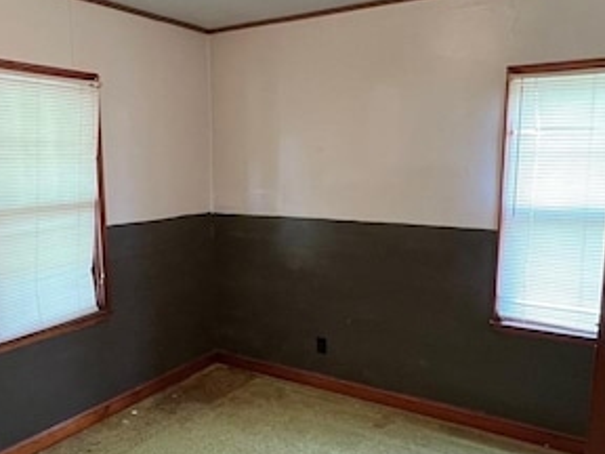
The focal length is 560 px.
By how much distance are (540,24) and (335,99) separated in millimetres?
1224

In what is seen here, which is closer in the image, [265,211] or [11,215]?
[11,215]

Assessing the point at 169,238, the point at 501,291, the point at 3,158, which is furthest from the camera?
the point at 169,238

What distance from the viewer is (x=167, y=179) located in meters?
3.79

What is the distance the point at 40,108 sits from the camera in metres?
2.88

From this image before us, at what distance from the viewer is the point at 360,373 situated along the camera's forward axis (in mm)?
3737

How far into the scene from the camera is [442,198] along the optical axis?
11.0 ft

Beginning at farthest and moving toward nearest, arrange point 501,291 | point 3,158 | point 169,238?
point 169,238 > point 501,291 > point 3,158

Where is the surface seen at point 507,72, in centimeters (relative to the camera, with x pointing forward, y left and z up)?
(310, -107, 81)

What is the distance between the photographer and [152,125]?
12.0 feet

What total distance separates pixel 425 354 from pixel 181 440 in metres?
1.55

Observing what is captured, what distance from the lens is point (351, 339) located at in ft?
12.3

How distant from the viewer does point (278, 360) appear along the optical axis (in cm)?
408

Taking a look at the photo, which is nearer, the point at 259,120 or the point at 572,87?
the point at 572,87

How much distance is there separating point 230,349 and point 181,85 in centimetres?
199

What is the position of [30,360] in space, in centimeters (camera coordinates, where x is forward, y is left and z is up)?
(293, 148, -73)

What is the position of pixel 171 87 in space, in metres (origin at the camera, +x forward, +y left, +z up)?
(3.79, 0.90, 0.94)

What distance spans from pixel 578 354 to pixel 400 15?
2126 millimetres

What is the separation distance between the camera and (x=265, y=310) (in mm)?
4088

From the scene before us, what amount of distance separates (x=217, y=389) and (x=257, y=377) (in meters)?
0.36

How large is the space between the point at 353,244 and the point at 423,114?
3.01 feet

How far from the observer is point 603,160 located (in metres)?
2.89
